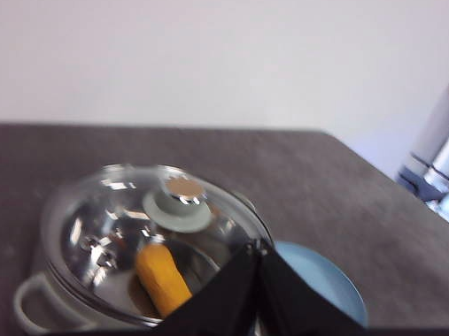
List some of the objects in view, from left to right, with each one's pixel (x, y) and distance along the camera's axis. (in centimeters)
1. glass pot lid: [94, 229], 44.7 cm
2. light blue plate: [326, 278], 64.7 cm

